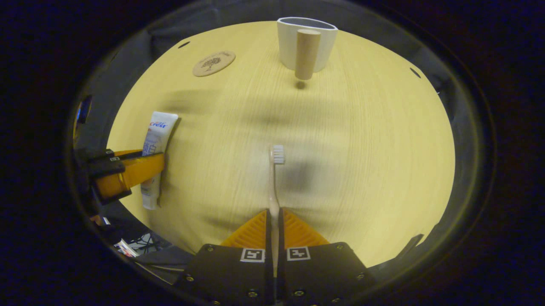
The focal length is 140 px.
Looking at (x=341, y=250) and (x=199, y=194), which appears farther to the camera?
(x=199, y=194)

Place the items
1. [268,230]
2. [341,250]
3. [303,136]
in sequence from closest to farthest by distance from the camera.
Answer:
[341,250], [268,230], [303,136]

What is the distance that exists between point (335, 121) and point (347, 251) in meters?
0.133

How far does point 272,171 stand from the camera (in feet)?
0.434

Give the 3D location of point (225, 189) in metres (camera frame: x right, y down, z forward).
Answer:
(-0.046, 0.027, 0.138)

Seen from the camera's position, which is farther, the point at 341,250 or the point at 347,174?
the point at 347,174

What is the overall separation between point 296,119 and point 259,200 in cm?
9.9

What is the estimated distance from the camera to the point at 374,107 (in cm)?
12.4

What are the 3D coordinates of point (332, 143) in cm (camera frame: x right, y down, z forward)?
(6.1, -2.5, 12.7)

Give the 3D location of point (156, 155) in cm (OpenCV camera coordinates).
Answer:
(-13.8, -1.5, 12.8)

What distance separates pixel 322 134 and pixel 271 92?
7.7cm

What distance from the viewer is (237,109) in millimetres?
139

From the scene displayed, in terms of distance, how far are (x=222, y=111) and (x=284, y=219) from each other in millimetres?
144

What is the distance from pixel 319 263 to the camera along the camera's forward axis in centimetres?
5.6

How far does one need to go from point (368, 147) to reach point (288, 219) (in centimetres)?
11.7

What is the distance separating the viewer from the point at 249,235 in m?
0.096

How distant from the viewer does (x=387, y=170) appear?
0.118m

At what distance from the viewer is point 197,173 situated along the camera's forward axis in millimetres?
142

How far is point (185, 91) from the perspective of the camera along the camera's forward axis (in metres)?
0.151

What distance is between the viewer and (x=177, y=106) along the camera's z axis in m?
0.150

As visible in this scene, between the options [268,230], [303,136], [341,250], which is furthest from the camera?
[303,136]

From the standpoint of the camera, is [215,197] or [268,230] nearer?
[268,230]

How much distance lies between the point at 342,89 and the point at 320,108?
4.9 centimetres
